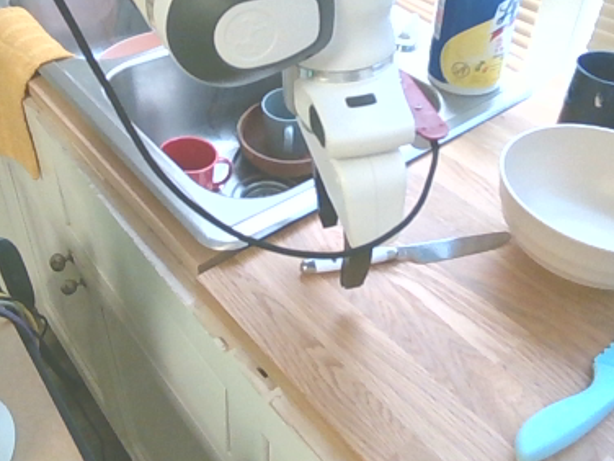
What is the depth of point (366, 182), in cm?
44.7
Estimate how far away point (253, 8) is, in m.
0.386
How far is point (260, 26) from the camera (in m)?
0.393
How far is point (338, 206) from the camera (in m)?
0.497
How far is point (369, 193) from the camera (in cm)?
45.0
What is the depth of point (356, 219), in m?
0.458
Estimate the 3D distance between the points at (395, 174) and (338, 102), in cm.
6.4
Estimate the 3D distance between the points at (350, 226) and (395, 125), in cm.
8.0
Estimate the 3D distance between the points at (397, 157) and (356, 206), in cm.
4.5
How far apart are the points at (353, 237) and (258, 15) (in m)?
0.178
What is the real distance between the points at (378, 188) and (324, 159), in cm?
8.7
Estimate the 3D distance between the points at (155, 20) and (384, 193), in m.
0.196
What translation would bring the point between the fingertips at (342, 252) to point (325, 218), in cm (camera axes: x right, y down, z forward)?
-1.3, -2.9, 2.7
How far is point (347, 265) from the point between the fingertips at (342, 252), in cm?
6.5
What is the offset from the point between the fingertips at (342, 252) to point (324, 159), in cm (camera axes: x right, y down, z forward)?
-2.5, -9.0, -8.1
